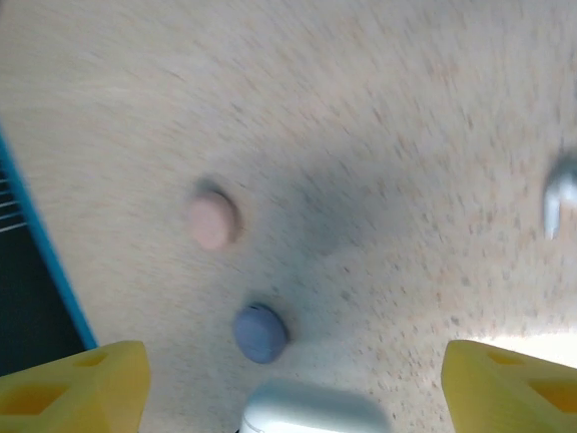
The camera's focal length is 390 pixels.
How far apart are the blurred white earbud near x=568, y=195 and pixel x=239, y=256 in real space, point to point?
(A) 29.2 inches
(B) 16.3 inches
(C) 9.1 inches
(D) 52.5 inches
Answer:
C
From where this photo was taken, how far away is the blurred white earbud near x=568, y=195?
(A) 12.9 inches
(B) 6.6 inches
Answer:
B
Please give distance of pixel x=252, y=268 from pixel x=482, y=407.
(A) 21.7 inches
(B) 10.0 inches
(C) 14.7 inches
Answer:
B
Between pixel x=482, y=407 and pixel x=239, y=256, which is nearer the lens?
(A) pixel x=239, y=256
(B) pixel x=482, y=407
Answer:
B
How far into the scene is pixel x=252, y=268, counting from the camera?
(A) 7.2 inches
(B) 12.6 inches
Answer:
B
